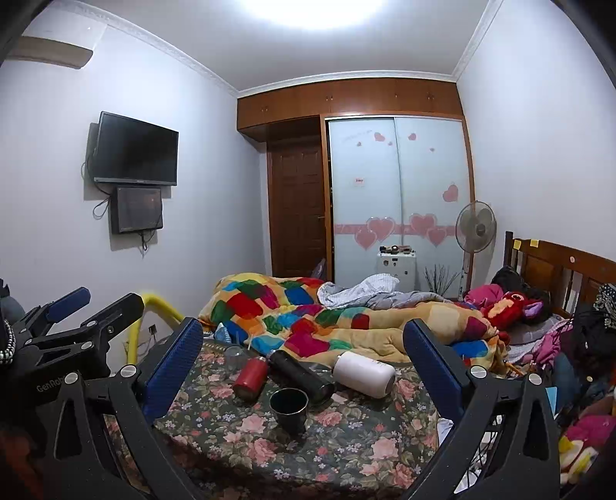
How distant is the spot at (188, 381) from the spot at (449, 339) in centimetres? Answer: That's roughly 88.4 cm.
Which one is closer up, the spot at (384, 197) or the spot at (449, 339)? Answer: The spot at (449, 339) is closer.
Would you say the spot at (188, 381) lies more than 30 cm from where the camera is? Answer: yes
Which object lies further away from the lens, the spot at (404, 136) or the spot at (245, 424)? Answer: My answer is the spot at (404, 136).
